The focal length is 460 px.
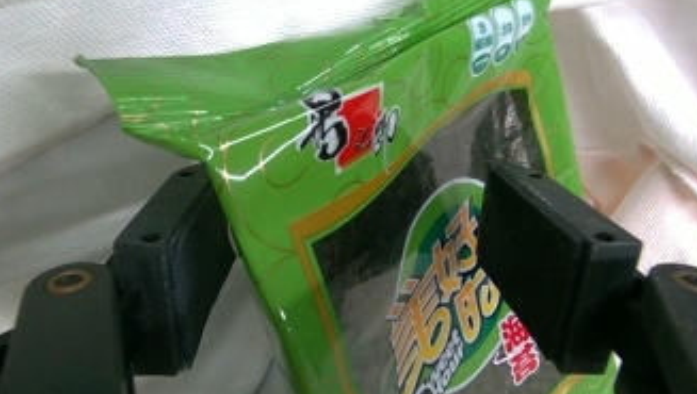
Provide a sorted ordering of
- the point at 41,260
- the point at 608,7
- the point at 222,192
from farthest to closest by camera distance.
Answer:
1. the point at 608,7
2. the point at 41,260
3. the point at 222,192

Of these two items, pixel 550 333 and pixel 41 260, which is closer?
pixel 550 333

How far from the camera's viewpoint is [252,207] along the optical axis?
61mm

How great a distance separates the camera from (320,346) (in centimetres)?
7.6

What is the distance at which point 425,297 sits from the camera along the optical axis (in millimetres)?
100

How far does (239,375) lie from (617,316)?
7.7 cm

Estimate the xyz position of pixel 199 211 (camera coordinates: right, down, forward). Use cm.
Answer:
(-2.5, 0.3, 7.7)

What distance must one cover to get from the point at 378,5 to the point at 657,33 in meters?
0.10

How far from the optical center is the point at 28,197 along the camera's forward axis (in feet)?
0.35

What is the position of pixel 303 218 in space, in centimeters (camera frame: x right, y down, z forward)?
(-0.7, 0.3, 7.0)

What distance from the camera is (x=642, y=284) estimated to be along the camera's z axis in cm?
7.4

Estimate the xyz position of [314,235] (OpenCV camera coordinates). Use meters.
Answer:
(-0.005, 0.006, 0.072)

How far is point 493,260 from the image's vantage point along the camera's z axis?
3.85 inches

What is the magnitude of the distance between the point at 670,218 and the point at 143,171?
0.16 metres

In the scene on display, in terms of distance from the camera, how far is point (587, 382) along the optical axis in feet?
0.44

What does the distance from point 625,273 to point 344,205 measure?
4.5cm

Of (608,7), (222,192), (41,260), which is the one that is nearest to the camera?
(222,192)

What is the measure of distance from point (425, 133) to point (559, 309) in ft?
0.13

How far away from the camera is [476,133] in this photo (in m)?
0.10

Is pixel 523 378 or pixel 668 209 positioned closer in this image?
pixel 523 378

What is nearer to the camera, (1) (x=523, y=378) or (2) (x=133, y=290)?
(2) (x=133, y=290)

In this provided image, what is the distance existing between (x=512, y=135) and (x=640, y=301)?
0.166ft

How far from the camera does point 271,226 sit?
66 millimetres
